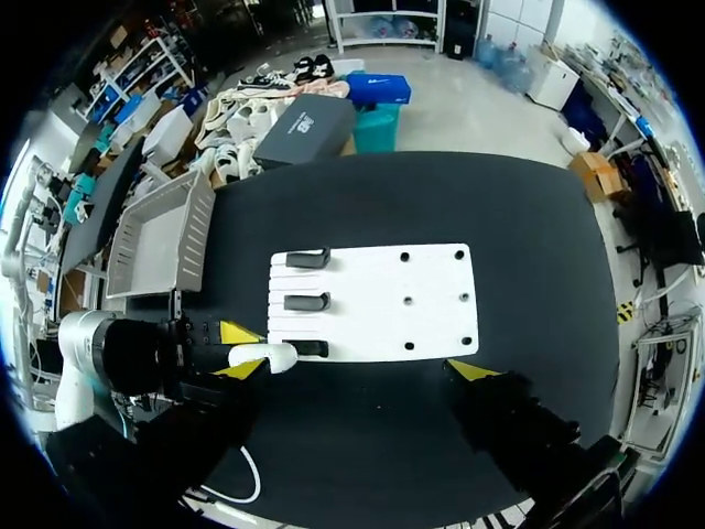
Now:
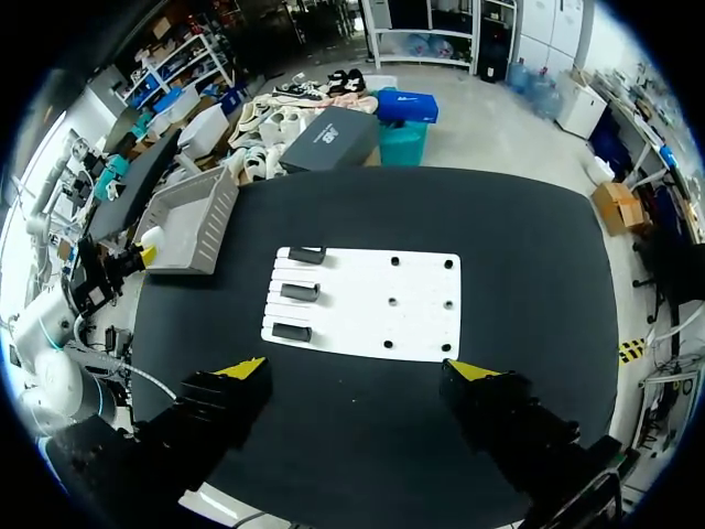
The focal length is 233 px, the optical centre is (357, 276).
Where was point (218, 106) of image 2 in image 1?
[180, 108]
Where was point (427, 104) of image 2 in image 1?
[399, 84]
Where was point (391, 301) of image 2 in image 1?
[406, 300]
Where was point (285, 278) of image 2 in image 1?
[285, 287]
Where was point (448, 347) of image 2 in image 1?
[469, 340]
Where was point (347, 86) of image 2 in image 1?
[315, 72]
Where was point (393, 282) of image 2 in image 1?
[406, 280]
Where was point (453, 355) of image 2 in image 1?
[473, 348]
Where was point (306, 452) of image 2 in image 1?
[338, 465]
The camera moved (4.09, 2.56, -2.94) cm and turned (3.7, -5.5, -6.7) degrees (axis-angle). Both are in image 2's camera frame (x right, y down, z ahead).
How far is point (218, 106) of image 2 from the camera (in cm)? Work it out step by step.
Same point in image 1: (180, 108)
Lens distortion: too large to triangulate
Depth by eye: about 113.3 cm
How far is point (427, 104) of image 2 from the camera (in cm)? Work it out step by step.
Same point in image 1: (399, 84)
Lens distortion: too large to triangulate
Depth by eye: about 96.1 cm
